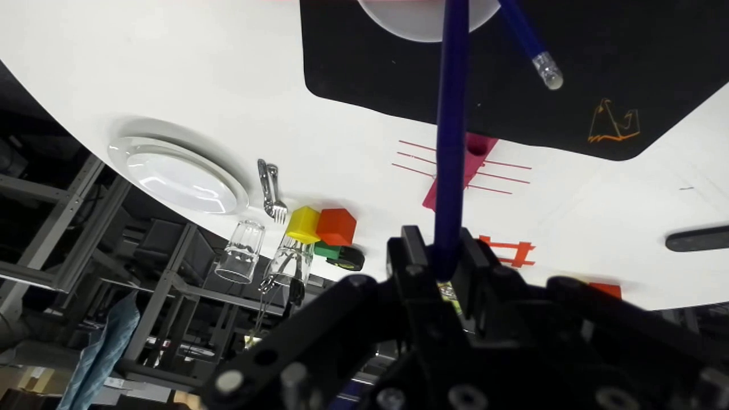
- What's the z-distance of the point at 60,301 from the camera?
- 3641 millimetres.
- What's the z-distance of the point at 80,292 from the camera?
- 3698 millimetres.
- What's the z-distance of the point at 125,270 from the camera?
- 3621 millimetres.
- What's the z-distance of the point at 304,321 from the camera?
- 101 millimetres.
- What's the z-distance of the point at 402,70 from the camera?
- 413 millimetres.
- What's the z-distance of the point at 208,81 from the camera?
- 501 millimetres.
